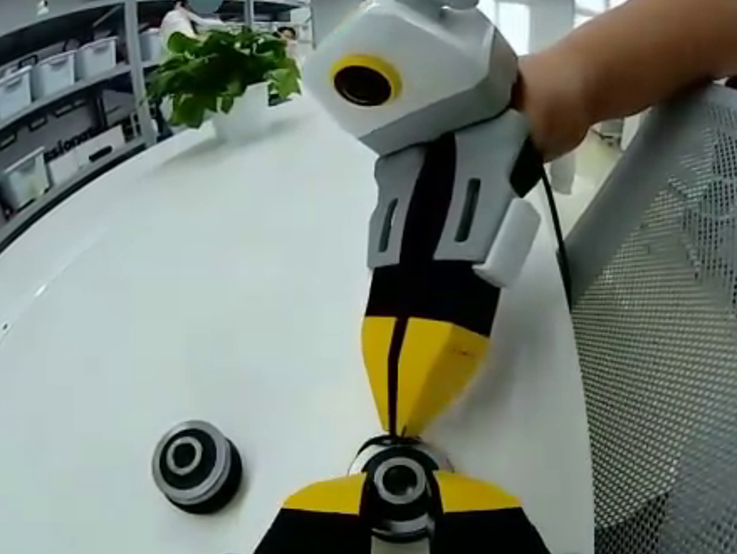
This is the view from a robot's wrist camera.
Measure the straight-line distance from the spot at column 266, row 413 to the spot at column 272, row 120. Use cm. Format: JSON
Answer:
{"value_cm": 94.7}
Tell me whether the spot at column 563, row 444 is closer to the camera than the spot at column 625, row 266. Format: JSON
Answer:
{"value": true}
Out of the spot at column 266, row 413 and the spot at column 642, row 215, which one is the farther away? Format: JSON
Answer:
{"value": "spot at column 642, row 215"}
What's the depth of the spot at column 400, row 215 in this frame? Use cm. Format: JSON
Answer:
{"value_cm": 15.3}
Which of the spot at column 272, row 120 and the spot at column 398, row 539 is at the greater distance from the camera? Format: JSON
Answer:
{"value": "spot at column 272, row 120"}
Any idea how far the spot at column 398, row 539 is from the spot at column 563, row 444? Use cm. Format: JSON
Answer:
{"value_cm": 8.7}
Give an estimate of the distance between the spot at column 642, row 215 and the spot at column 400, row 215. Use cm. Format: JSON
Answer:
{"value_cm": 18.0}
